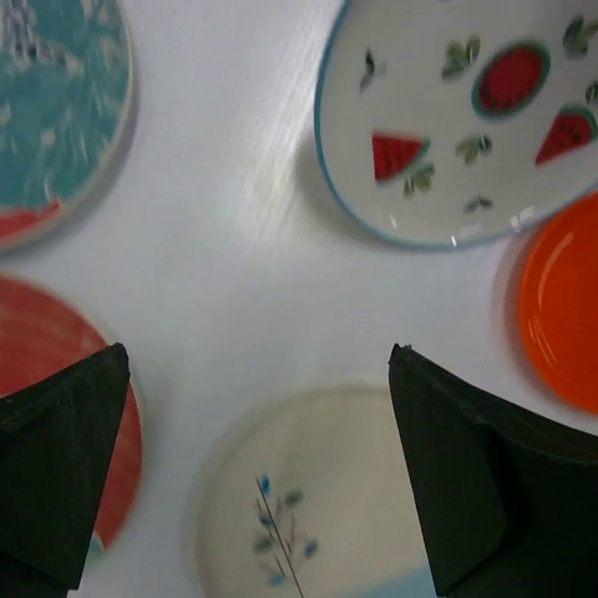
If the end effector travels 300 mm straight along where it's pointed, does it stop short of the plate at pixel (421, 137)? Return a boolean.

False

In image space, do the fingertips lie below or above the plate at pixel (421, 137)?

The fingertips appear below the plate at pixel (421, 137) in the picture.

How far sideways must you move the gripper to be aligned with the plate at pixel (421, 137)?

For the plate at pixel (421, 137): 86 mm to the right.

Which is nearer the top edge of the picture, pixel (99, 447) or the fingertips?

The fingertips are nearer the top of the picture than pixel (99, 447).

